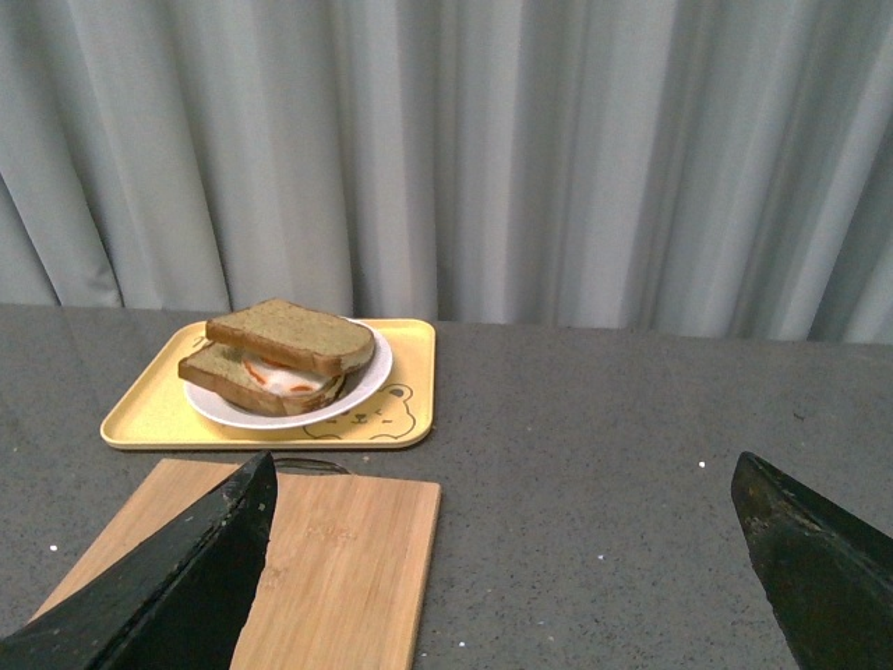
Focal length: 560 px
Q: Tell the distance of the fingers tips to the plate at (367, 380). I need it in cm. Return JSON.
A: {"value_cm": 44.5}
